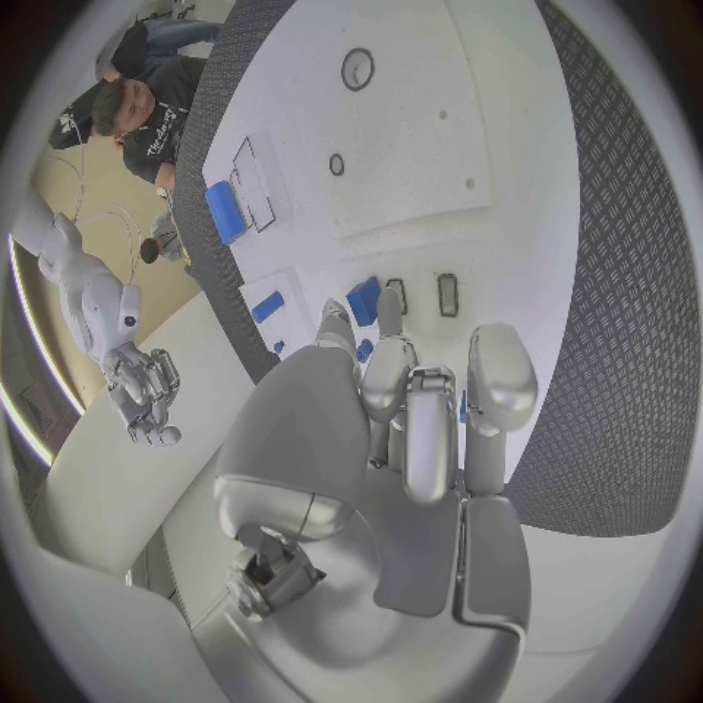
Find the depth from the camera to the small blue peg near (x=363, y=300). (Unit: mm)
about 134 mm

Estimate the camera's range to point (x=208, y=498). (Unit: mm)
about 1019 mm

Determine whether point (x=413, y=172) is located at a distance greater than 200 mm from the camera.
no

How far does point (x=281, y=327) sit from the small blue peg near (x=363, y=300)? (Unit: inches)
about 6.5 in

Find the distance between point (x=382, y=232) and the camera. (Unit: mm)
about 127 mm

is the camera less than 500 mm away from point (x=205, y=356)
no

